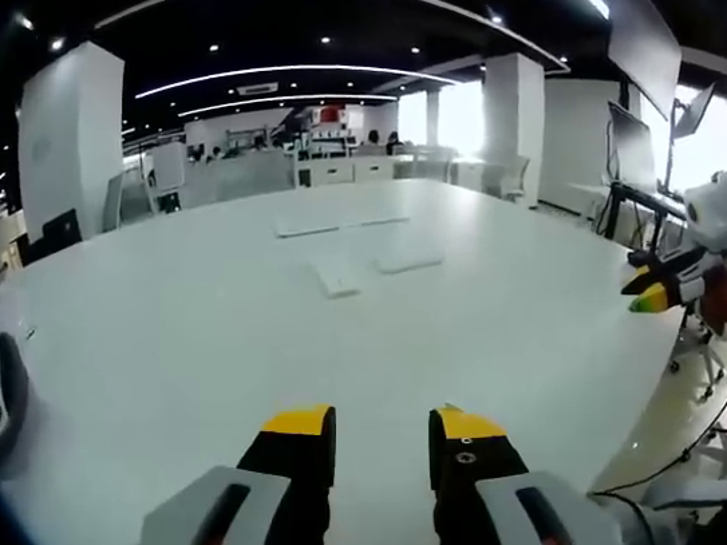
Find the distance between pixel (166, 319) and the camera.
0.28 meters
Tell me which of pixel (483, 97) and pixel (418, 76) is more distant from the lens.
pixel (418, 76)
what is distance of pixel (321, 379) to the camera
0.21 meters
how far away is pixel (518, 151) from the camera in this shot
3.34 meters
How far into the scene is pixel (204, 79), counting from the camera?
3.56 meters
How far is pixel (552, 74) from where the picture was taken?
3.15 meters
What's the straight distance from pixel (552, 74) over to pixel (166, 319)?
5.75 meters
